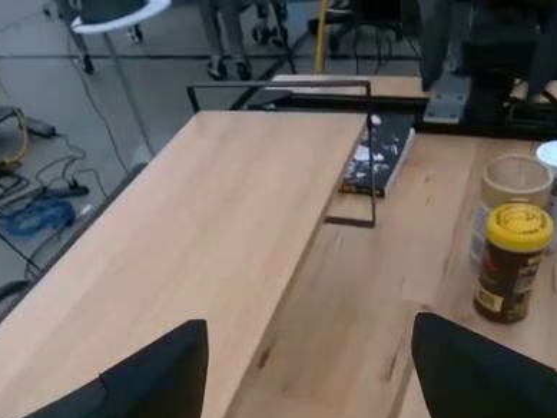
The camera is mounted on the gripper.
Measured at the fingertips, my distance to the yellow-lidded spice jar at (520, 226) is thirty-two centimetres.
